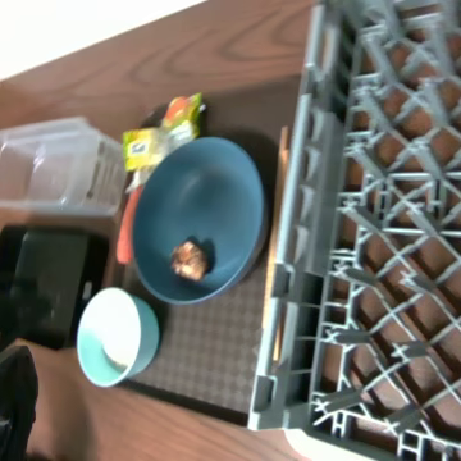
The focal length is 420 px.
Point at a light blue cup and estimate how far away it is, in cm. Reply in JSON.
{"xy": [117, 314], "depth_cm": 56.6}
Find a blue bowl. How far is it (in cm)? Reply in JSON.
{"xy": [202, 206], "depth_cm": 55.1}
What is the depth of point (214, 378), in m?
0.48
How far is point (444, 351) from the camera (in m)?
0.36
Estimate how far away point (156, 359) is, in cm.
53.6
